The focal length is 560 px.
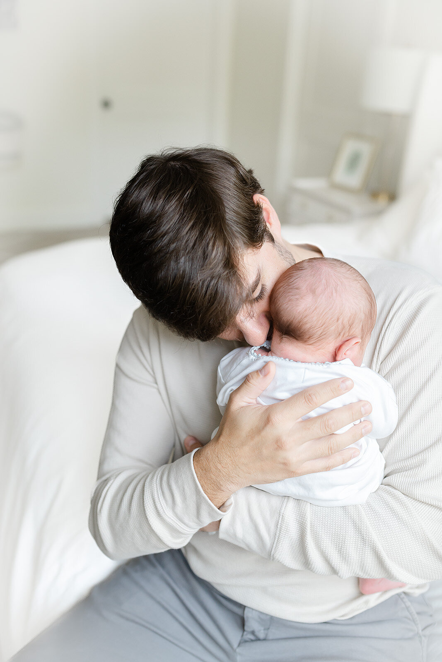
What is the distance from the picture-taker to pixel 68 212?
16.9 feet

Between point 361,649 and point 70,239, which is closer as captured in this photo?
point 361,649

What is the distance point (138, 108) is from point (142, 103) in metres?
0.06

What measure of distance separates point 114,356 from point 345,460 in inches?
39.3

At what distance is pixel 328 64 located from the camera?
380 cm

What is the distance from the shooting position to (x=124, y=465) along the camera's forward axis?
0.97 m

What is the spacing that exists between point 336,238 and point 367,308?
64.6 inches

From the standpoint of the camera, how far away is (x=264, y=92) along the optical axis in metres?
4.53

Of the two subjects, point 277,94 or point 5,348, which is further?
point 277,94

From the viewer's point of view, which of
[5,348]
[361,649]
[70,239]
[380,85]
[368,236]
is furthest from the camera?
[70,239]

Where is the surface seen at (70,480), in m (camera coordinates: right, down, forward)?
(-0.34, 0.33, 1.25)

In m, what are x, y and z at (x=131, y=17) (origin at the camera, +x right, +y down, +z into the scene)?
(-0.75, -2.63, 4.69)

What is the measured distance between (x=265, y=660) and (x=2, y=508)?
0.73 meters

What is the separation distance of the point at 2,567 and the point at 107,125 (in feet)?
14.6

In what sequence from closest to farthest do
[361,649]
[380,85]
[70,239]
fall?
[361,649] < [380,85] < [70,239]

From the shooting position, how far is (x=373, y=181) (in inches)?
141

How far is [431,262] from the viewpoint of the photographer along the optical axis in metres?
2.11

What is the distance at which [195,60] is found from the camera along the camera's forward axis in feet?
16.6

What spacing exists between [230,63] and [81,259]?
3.70 m

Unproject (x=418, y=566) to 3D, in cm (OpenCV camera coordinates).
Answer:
(28, 34, 81)

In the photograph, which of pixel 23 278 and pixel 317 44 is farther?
pixel 317 44

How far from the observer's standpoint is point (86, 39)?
462 centimetres

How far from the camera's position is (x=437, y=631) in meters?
0.94
